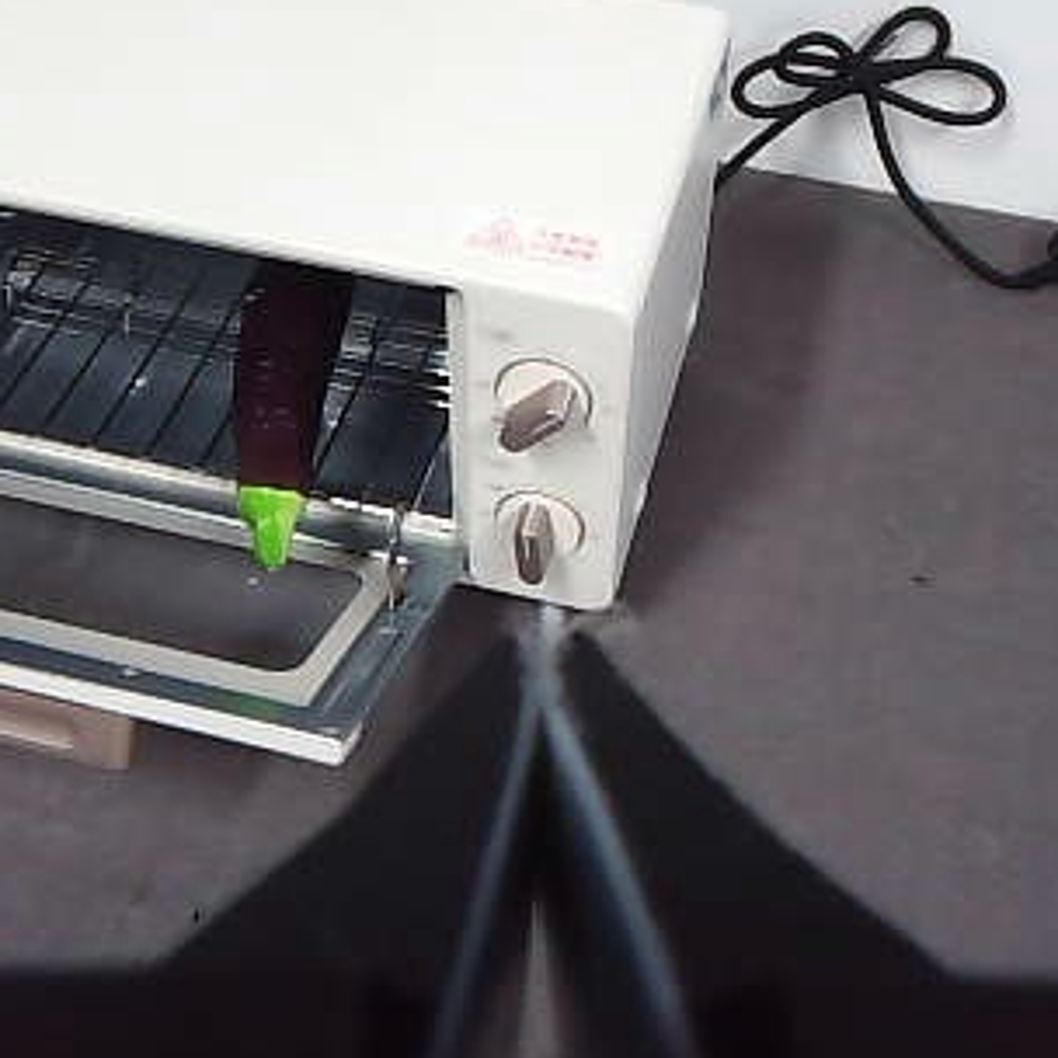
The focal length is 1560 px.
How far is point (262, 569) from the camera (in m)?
0.715
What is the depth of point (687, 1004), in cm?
7.5
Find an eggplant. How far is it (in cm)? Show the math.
Location: (297, 304)
Endpoints: (232, 405), (320, 424)
Size in pixels = sqrt((320 - 232)**2 + (424 - 405)**2) = 90 px
Real size ~ 3.7 cm
Depth = focal length * real size / size in pixels = 1560 * 3.7 / 90 = 64.1 cm
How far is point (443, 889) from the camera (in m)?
0.087
